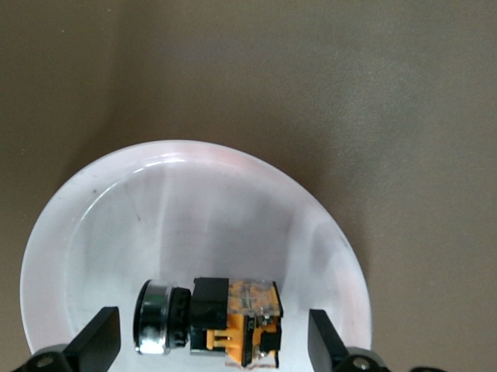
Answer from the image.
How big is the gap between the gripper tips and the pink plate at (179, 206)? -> 6.0 cm
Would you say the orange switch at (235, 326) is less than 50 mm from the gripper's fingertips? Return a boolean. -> true
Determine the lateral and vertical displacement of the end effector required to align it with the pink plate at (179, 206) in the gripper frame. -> left by 2.0 cm, then up by 5.5 cm
